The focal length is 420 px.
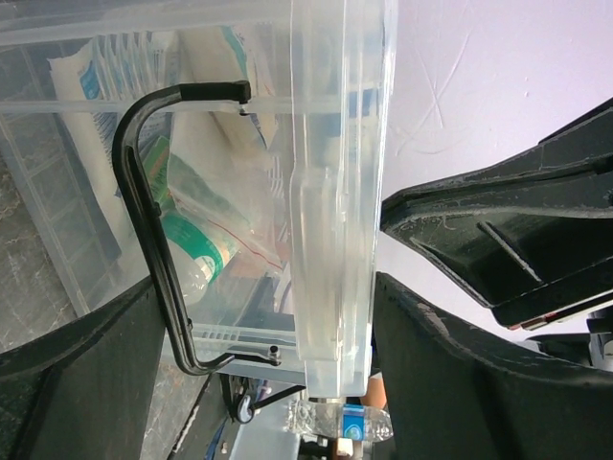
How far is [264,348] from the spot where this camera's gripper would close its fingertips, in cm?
4.5

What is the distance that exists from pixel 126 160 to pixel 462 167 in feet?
2.147

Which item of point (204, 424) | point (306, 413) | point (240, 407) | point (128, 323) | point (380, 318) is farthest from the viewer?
point (306, 413)

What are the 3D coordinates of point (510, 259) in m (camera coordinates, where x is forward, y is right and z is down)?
(0.177, 0.083, 0.012)

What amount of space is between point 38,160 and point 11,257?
40 millimetres

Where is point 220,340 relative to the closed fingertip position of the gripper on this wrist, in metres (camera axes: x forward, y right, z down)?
(0.029, -0.024, 0.029)

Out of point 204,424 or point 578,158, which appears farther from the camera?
point 204,424

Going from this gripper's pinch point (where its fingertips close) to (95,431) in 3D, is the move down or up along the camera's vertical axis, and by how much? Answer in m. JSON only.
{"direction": "down", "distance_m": 0.020}

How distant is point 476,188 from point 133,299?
0.123 meters

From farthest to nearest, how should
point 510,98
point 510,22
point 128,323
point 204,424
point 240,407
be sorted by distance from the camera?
1. point 510,98
2. point 510,22
3. point 240,407
4. point 204,424
5. point 128,323

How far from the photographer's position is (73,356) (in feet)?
0.244

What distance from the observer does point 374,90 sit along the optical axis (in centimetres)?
10.2

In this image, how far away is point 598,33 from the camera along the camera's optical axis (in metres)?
0.595

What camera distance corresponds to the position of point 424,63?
0.630 metres

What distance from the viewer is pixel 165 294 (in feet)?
0.401

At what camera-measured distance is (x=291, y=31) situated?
0.094m

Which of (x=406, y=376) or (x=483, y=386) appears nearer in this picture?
(x=483, y=386)

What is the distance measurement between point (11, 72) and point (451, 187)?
0.157m

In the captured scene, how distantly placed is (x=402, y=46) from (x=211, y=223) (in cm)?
56.6

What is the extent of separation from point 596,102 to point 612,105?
55.6cm

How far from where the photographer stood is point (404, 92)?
0.648 meters

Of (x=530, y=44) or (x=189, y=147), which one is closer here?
(x=189, y=147)

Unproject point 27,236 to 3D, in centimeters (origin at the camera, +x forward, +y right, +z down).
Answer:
(15.3, -11.0, 0.2)

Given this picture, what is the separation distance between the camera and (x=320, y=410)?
807 millimetres

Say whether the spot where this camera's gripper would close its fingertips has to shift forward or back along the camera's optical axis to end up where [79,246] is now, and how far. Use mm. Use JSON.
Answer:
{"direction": "forward", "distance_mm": 36}

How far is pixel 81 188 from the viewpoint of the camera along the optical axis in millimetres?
181

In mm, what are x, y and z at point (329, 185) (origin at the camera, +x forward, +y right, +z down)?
(112, 6, -12)
